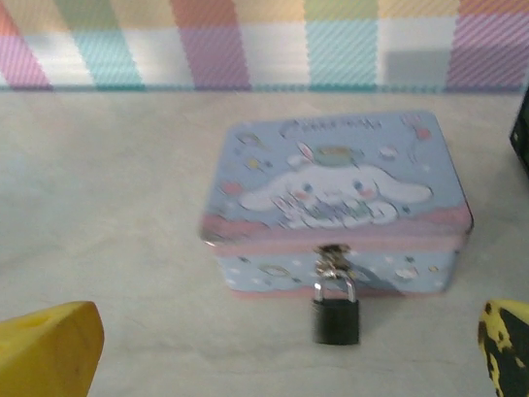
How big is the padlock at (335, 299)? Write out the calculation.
Actual span ≈ 4.8 cm
Edge pixels: (335, 272), (335, 345)
Span in pixels = 345 - 272 = 73 px
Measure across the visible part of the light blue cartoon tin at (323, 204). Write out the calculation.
Actual span ≈ 17.3 cm
Edge pixels: (206, 207), (466, 202)
Span in pixels = √((466 - 206)² + (207 - 202)²) = 260 px
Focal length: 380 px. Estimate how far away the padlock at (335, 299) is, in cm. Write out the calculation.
Depth = focal length · actual span / span in pixels = 380 · 4.8 / 73 = 25.0 cm
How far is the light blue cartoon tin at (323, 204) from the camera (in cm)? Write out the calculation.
Depth = focal length · actual span / span in pixels = 380 · 17.3 / 260 = 25.3 cm
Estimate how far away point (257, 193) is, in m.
0.271
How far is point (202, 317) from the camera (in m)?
0.289
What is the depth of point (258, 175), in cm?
28.4
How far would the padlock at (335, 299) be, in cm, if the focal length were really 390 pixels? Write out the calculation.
Depth = focal length · actual span / span in pixels = 390 · 4.8 / 73 = 25.6 cm
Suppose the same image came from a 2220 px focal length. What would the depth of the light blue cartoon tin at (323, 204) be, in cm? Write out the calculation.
Depth = focal length · actual span / span in pixels = 2220 · 17.3 / 260 = 147.7 cm
